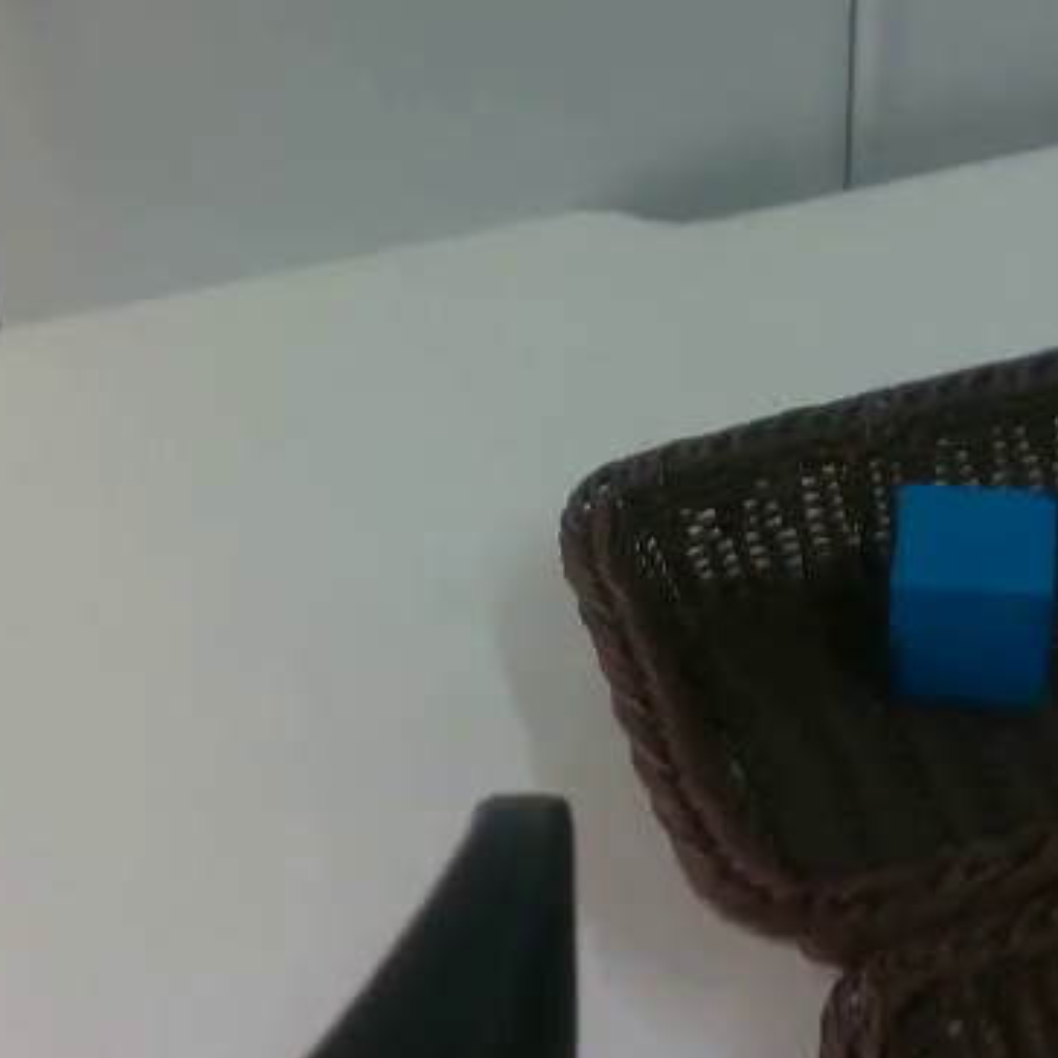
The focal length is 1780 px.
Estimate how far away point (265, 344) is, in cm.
76.5
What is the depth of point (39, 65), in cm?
70.7
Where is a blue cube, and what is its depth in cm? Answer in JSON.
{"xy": [975, 550], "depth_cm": 55.6}
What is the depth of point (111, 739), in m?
0.609
